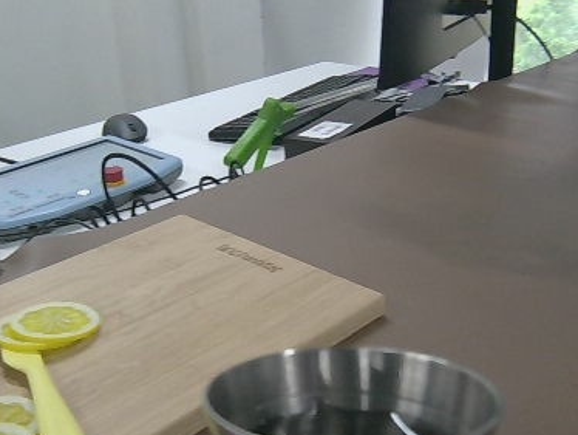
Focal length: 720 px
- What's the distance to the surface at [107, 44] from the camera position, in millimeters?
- The camera is 2801 millimeters from the surface at [107, 44].
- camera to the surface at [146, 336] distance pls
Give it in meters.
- The surface at [146, 336] sits about 0.472 meters away.
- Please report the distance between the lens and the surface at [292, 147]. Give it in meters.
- The surface at [292, 147] sits about 1.051 meters away.
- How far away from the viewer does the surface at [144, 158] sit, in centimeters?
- About 111.0 centimeters.
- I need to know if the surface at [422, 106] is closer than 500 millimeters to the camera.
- No
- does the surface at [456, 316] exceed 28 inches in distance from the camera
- No
